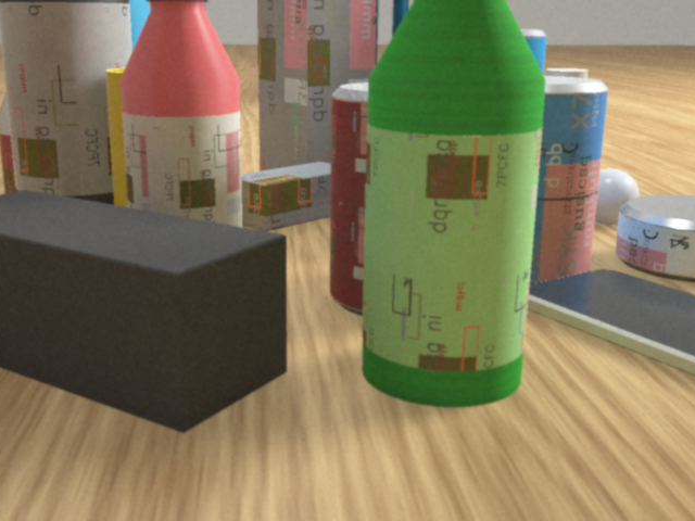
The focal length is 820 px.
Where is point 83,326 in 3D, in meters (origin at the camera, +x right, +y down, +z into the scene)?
(-0.099, 0.025, 0.304)

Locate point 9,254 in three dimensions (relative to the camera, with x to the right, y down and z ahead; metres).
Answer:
(-0.133, -0.002, 0.318)

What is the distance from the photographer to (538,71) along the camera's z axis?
0.980ft

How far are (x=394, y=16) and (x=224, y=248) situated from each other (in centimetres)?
122.8

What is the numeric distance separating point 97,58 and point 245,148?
1.530ft

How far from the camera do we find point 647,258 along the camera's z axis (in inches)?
18.89

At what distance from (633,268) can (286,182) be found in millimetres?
233

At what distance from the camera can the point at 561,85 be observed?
1.406ft

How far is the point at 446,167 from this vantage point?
0.29 metres

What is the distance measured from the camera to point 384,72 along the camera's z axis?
0.30 meters

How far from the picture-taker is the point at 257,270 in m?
0.31

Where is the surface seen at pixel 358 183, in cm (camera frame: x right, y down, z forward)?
(0.5, -3.6, 38.8)

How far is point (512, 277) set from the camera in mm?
308

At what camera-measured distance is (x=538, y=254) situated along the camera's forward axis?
17.71 inches

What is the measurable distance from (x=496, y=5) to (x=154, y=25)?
0.17m

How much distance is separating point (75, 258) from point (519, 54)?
0.575 ft

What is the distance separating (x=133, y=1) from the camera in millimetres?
580
